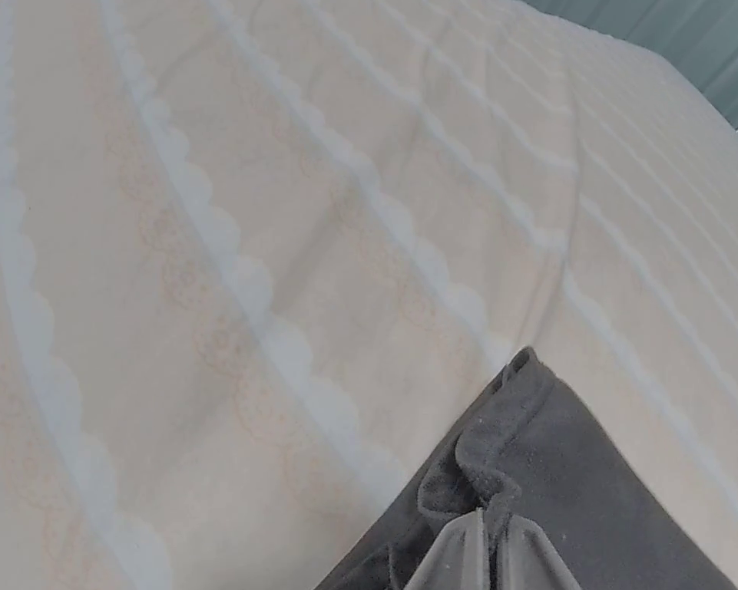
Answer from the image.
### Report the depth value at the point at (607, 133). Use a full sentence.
The depth of the point at (607, 133) is 335 millimeters.

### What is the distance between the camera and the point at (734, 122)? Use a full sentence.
The distance from the camera to the point at (734, 122) is 911 millimeters.

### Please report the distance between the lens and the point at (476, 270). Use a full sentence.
From the look of it, the point at (476, 270) is 192 millimeters from the camera.

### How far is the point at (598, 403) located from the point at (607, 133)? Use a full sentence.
The distance separating the point at (598, 403) and the point at (607, 133) is roughly 301 millimeters.

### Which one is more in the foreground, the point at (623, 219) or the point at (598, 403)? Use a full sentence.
Between the point at (623, 219) and the point at (598, 403), the one closer to the camera is the point at (598, 403).

